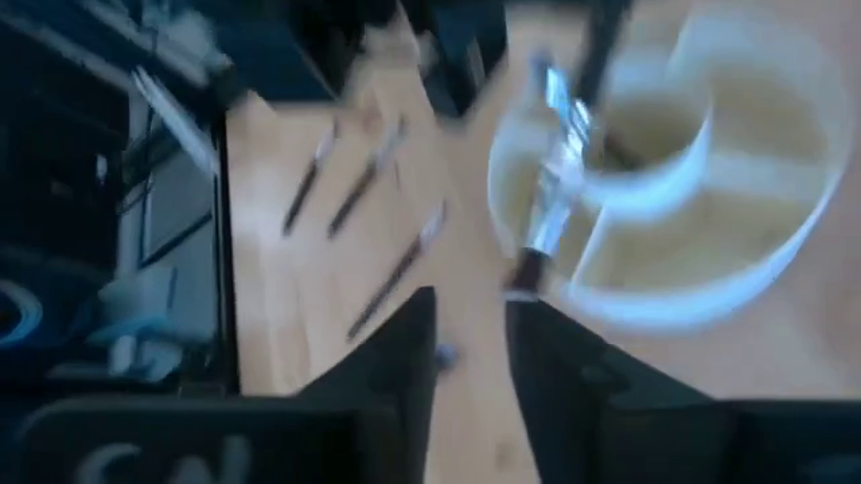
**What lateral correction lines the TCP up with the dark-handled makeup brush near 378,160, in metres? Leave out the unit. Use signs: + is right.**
-0.065

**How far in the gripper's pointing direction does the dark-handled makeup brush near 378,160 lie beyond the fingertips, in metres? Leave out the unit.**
0.380

